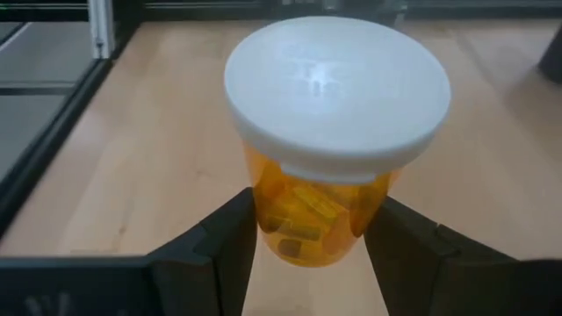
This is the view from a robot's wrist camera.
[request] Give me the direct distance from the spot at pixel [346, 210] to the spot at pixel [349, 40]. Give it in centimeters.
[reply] 3.7 centimeters
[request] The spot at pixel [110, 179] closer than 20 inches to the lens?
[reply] yes
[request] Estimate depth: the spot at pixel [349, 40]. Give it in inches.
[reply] 2.4 inches
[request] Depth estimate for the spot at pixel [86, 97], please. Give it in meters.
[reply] 0.320 meters
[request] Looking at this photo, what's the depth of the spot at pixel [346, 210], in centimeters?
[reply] 6.3 centimeters
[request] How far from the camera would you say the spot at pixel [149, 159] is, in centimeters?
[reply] 26.4 centimeters
